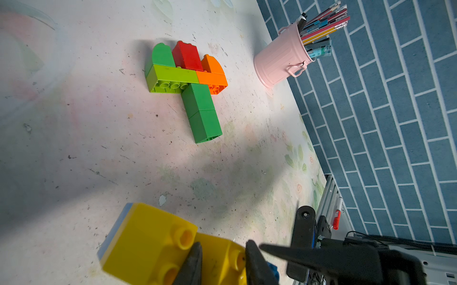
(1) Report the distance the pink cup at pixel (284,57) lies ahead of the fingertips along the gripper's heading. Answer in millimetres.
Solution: 361 mm
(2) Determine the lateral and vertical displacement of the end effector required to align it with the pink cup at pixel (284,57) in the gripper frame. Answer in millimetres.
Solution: 143 mm to the right / 105 mm up
